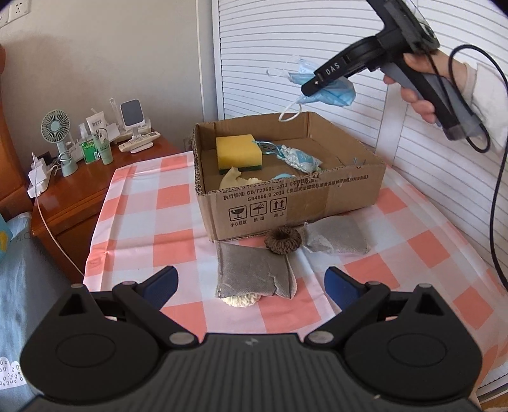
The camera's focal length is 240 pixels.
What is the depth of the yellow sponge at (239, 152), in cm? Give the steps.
True span ≈ 6.8 cm
Opposite edges: (217, 155), (260, 151)
Span in the image = √((260 - 217)² + (155 - 151)²) = 43 px
Depth = focal length · true span / span in the image = 240 · 6.8 / 43 = 38.0 cm
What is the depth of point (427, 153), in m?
0.377
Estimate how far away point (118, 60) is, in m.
0.636
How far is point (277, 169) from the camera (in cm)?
37.9
